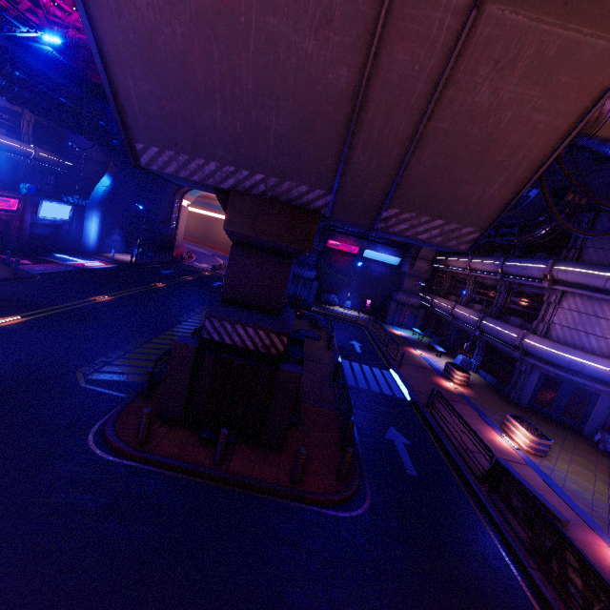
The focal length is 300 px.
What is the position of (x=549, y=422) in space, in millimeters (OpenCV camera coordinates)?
(14578, 7019, 18188)

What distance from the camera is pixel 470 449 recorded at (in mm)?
12820

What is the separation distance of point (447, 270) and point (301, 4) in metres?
31.8

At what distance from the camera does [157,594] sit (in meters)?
5.47

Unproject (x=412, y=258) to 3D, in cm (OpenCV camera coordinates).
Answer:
(1232, -531, 3503)

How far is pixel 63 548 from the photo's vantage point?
5785 millimetres

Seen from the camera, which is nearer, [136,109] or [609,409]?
[136,109]

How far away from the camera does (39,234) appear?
2798cm

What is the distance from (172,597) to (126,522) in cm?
189

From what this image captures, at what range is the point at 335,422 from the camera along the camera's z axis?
478 inches

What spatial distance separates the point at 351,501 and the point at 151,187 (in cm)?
3942

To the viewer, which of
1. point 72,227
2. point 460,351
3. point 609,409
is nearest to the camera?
point 609,409

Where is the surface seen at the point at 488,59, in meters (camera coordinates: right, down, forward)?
(3.29, -4.40, 5.47)

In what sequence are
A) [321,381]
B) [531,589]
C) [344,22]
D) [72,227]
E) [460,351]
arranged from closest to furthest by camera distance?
1. [344,22]
2. [531,589]
3. [321,381]
4. [460,351]
5. [72,227]

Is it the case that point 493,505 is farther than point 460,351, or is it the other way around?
point 460,351

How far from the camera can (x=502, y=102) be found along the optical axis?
233 inches

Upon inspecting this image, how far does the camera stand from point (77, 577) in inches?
213

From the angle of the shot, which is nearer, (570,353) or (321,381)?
(321,381)

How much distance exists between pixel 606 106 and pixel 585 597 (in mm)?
11245

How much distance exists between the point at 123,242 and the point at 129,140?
33012mm

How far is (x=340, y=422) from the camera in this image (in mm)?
12086

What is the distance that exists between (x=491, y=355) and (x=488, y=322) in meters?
2.75

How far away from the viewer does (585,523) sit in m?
10.1
